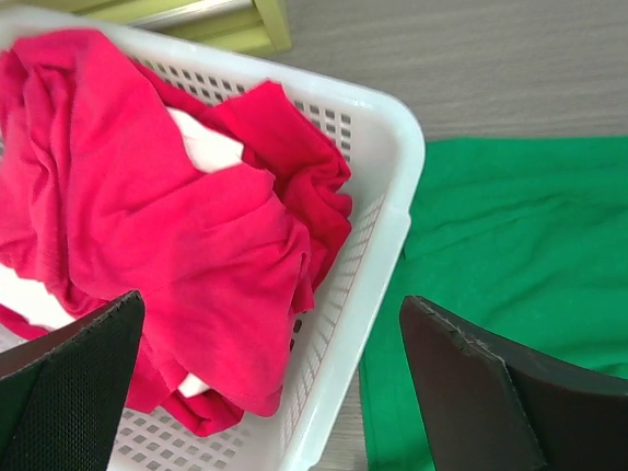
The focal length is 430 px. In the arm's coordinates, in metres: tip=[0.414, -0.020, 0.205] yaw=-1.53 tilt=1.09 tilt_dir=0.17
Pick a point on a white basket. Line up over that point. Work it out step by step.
White basket: pixel (254, 466)
Spot straight below the gripper: (323, 317)
Gap right in the picture ≈ -0.045 m
Gap up in the picture ≈ -0.088 m
Picture right, in the arm's axes = (cos(yaw), sin(yaw)) = (cos(-1.53), sin(-1.53)) = (0.041, -0.999)
Picture up, in the arm's axes = (-sin(yaw), cos(yaw)) = (0.999, 0.041)
Move = gap right × picture right + gap up × picture up = -0.045 × (0.041, -0.999) + (-0.088) × (0.999, 0.041) = (-0.090, 0.041) m
Target = tip + move = (0.414, -0.020) + (-0.090, 0.041) = (0.324, 0.021) m
Length of the move = √((-0.090)² + 0.041²) = 0.099 m
Lined up before the move (within 0.02 m)? 0.099 ≥ 0.02, so no
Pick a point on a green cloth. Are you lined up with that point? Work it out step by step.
Green cloth: pixel (521, 241)
Spot straight below the gripper: (323, 317)
Gap right in the picture ≈ 0.135 m
Gap up in the picture ≈ 0.056 m
Picture right, in the arm's axes = (cos(yaw), sin(yaw)) = (cos(-1.53), sin(-1.53)) = (0.041, -0.999)
Picture up, in the arm's axes = (-sin(yaw), cos(yaw)) = (0.999, 0.041)
Move = gap right × picture right + gap up × picture up = 0.135 × (0.041, -0.999) + 0.056 × (0.999, 0.041) = (0.061, -0.133) m
Target = tip + move = (0.414, -0.020) + (0.061, -0.133) = (0.475, -0.153) m
Length of the move = √(0.061² + (-0.133)²) = 0.146 m
Lined up (within 0.02 m)? 0.146 ≥ 0.02, so no
